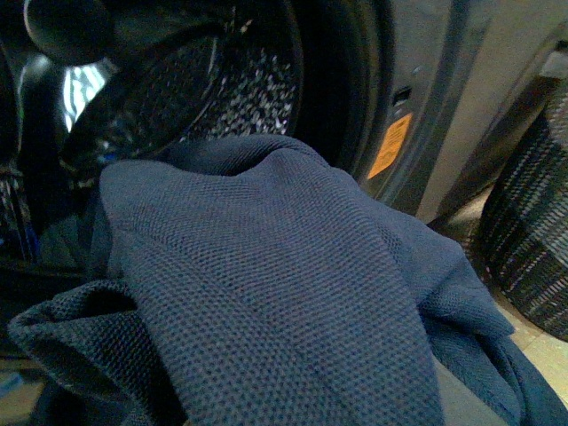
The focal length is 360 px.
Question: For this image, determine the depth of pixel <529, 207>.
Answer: roughly 52 cm

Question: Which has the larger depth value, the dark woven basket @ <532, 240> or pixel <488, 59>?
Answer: the dark woven basket @ <532, 240>

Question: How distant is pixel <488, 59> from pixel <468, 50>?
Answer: roughly 4 cm

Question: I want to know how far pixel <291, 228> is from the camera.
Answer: roughly 7 cm

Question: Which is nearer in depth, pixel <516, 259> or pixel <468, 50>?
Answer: pixel <468, 50>

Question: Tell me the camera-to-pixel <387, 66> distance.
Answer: roughly 25 cm

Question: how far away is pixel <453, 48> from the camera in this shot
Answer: roughly 27 cm

